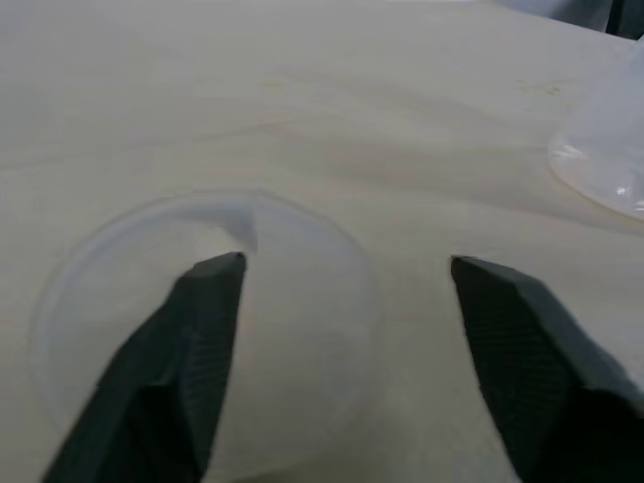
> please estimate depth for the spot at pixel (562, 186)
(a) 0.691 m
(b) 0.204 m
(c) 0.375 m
(b) 0.204 m
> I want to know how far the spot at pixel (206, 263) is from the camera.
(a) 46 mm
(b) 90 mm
(b) 90 mm
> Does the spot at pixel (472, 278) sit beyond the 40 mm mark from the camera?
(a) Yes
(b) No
(a) Yes
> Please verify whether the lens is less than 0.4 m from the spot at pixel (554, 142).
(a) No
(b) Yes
(b) Yes
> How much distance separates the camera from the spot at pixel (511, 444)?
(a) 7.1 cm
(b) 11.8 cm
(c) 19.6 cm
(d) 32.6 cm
(a) 7.1 cm
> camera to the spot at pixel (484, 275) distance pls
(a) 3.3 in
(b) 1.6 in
(a) 3.3 in
